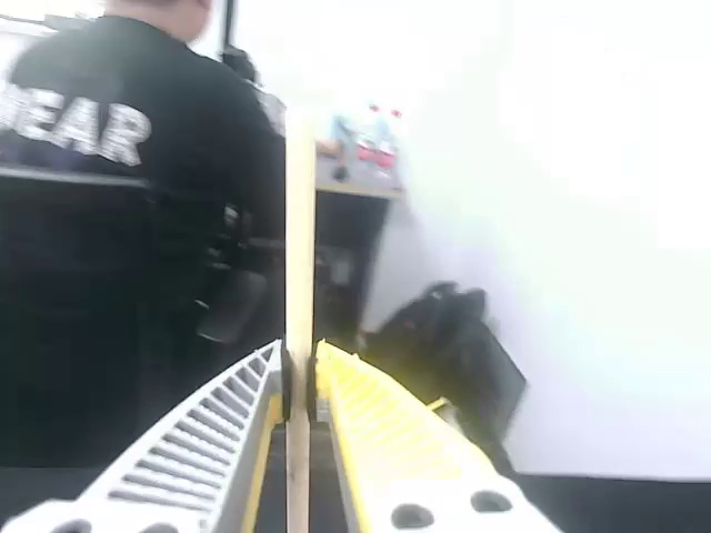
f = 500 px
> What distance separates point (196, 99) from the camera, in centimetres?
68.8
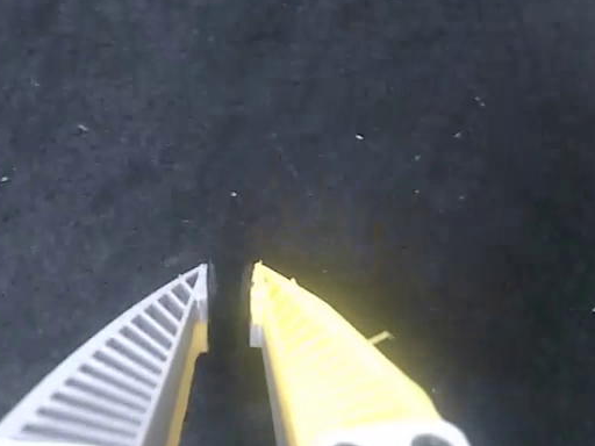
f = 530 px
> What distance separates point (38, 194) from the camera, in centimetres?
13.2
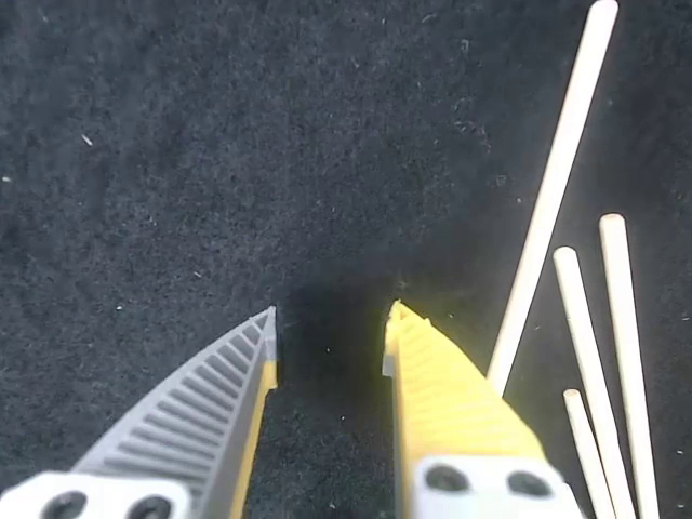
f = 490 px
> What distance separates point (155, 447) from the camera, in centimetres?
8.5
